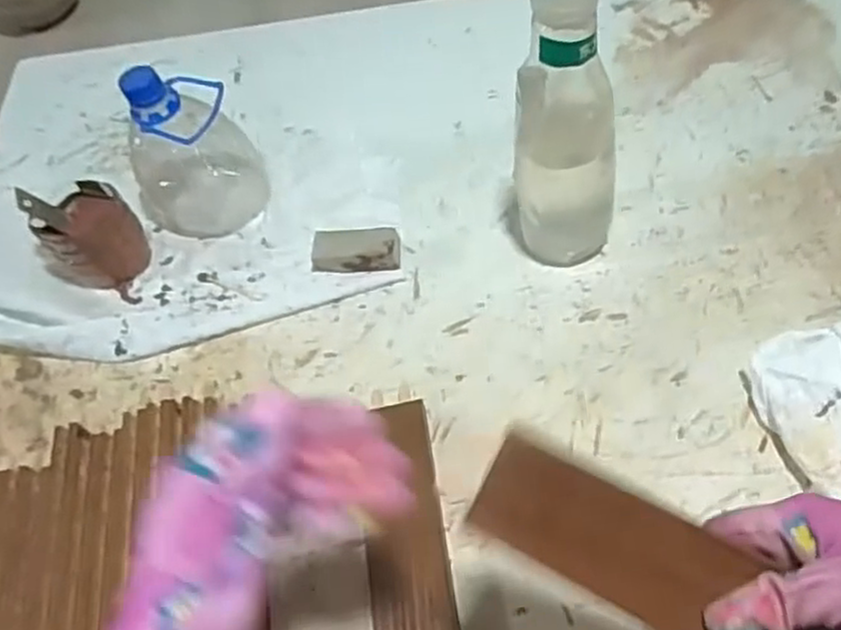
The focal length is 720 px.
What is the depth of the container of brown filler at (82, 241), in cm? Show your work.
Edges: (15, 188), (134, 301)
Actual size ≈ 13.5 cm
Apparent size = √((134 - 15)² + (301 - 188)²) = 164 px
Depth = focal length · actual size / apparent size = 720 · 13.5 / 164 = 59.3 cm
